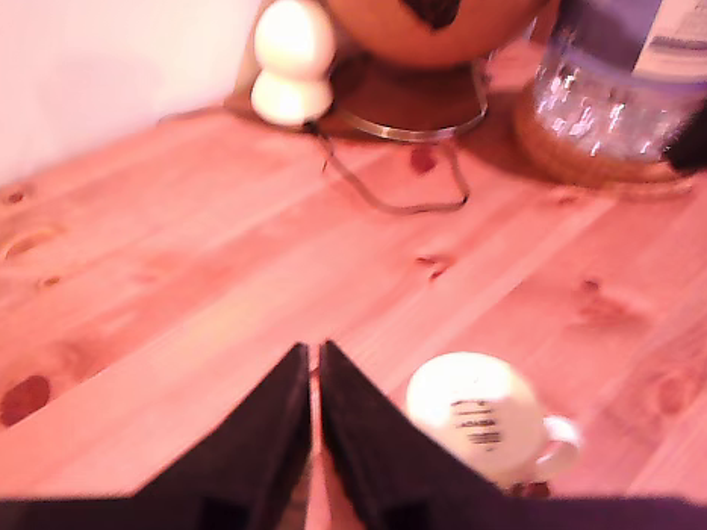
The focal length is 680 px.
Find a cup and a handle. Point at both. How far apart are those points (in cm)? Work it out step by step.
Cup: pixel (467, 399), depth: about 36.4 cm
Handle: pixel (563, 433), depth: about 35.7 cm
Difference across the image: about 5.1 cm
Depth difference = 36.4 - 35.7 = 0.7 cm
Distance = sqrt(difference across the image^2 + depth difference^2) = sqrt(5.1^2 + 0.7^2) = 5.1 cm
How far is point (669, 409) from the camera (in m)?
0.462
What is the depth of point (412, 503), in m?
0.065
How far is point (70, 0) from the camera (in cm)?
57.0
